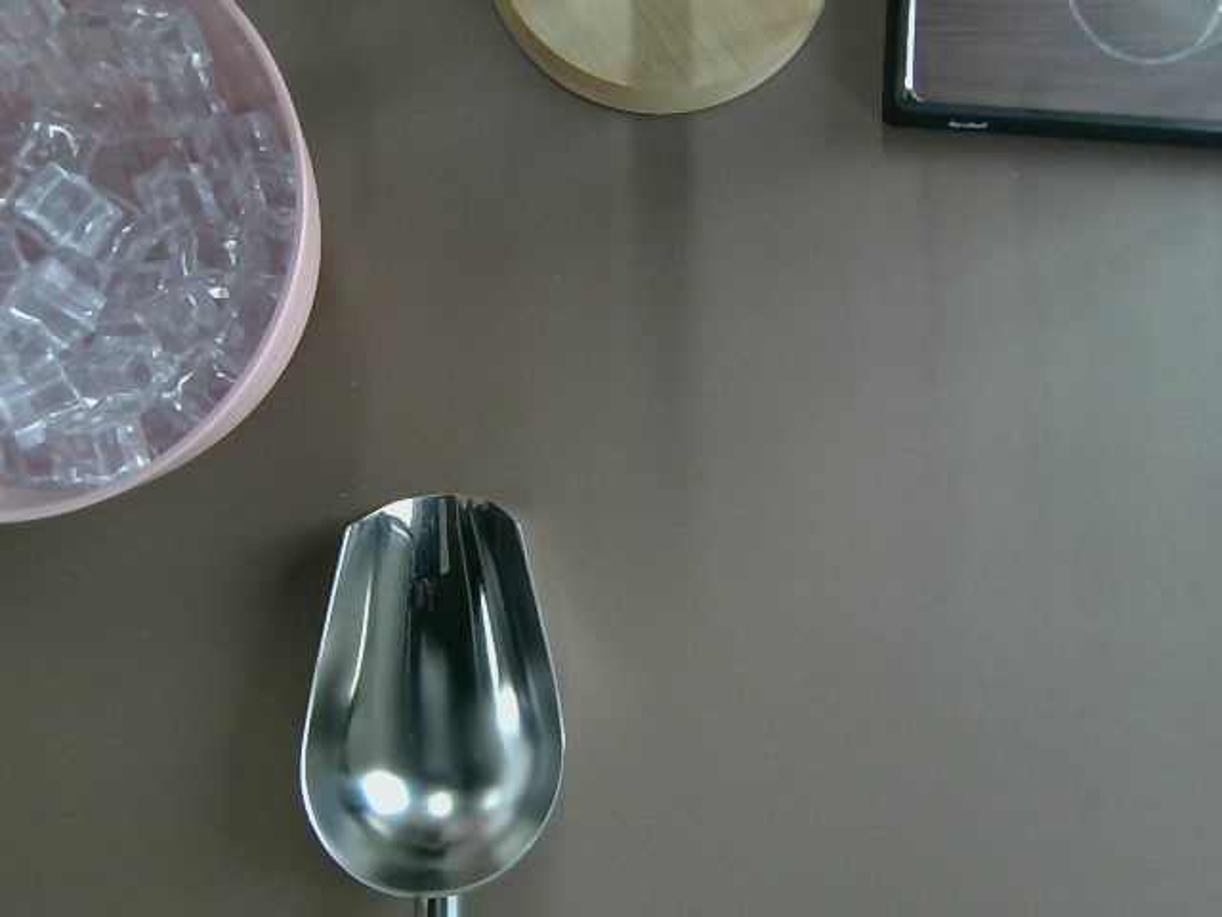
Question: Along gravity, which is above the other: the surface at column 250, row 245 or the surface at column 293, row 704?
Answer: Of the surface at column 250, row 245 and the surface at column 293, row 704, the surface at column 250, row 245 is higher.

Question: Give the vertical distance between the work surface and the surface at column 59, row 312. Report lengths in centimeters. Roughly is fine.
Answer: Relative to the work surface, the height of the surface at column 59, row 312 is 6 cm.

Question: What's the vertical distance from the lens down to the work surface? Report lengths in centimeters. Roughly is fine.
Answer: The camera is 37 cm above the work surface.

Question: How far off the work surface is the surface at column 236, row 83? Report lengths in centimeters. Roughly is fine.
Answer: Relative to the work surface, the height of the surface at column 236, row 83 is 6 cm.

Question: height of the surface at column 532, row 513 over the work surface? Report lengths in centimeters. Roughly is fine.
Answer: Relative to the work surface, the height of the surface at column 532, row 513 is 0 cm.

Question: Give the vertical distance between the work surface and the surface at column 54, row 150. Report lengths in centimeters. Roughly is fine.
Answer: Measured up from the work surface, the surface at column 54, row 150 is at 5 cm.

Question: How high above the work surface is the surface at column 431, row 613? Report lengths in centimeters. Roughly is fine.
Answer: The surface at column 431, row 613 is 2 cm above the work surface.

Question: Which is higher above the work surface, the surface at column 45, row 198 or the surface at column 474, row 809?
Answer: Of the surface at column 45, row 198 and the surface at column 474, row 809, the surface at column 45, row 198 is higher.

